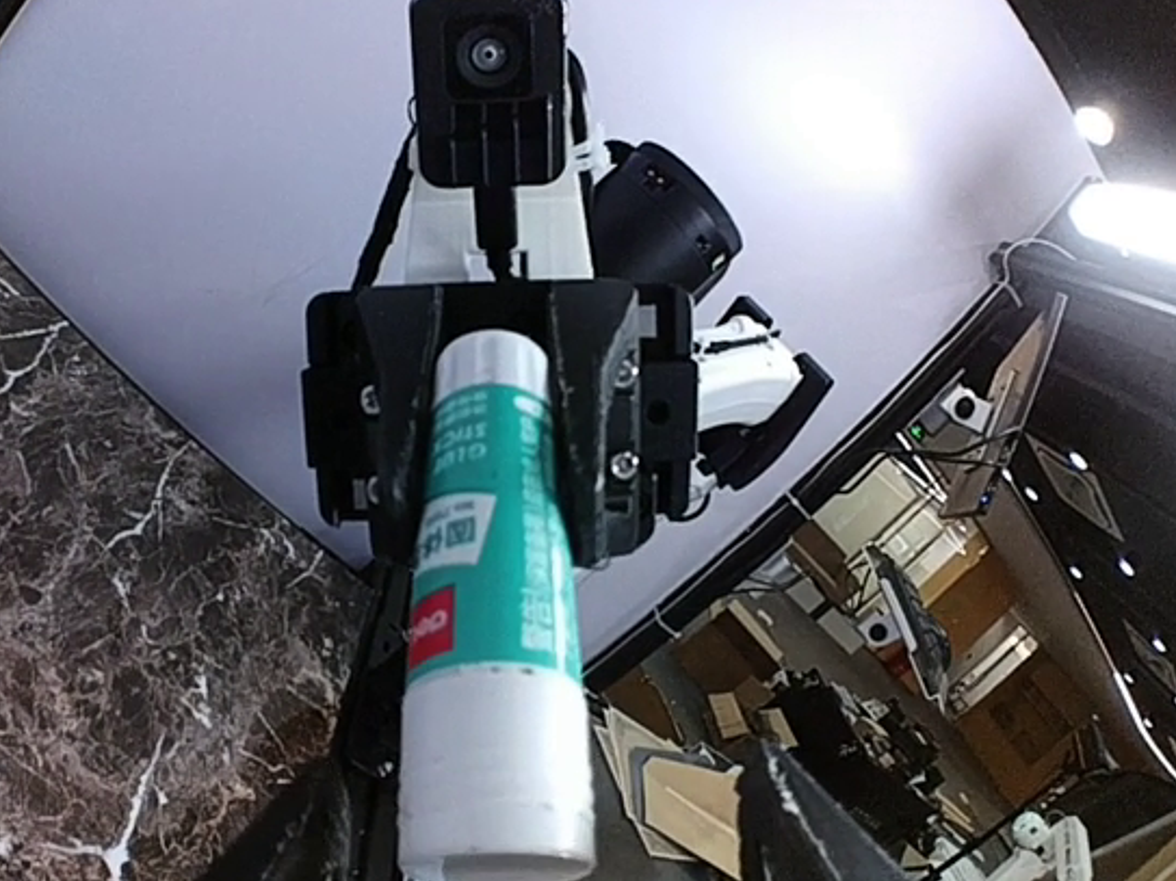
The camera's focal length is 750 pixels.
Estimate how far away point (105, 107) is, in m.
0.644
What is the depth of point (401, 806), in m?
0.077
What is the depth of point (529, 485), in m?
0.107
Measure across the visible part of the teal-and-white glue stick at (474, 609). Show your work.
Real span ≈ 2.1 cm
Endpoints: (412, 609), (575, 609)
Span in the image = 575 − 412 = 163 px
